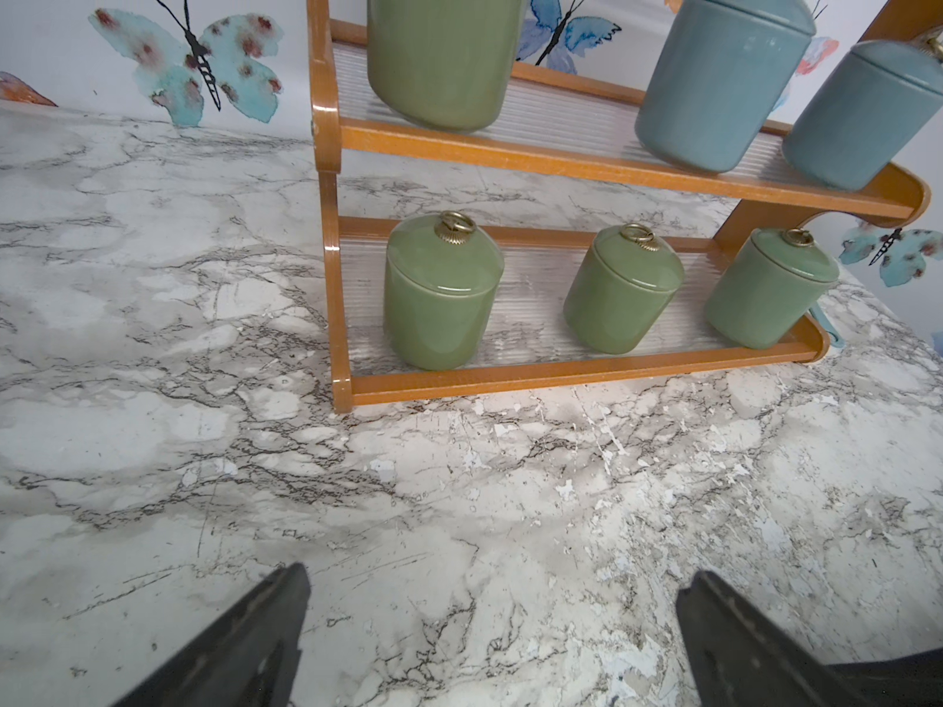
[request] Suppose you drive the end effector forward by 50 centimetres. Would you still come up short of the blue canister at (734, 50)? Write 1 for yes and 0 for no.
[reply] 0
[request] distance gripper fingertips→the green canister at (632, 271) (centimetres)?
[reply] Approx. 24.4 centimetres
[request] What's the sideways correction so the jaws line up with the blue canister at (734, 50) (centimetres)?
[reply] 12.9 centimetres right
[request] In the gripper's frame of reference, is the blue canister at (734, 50) up or down from the jaws' axis, and how much (centimetres)?
[reply] 13.0 centimetres up
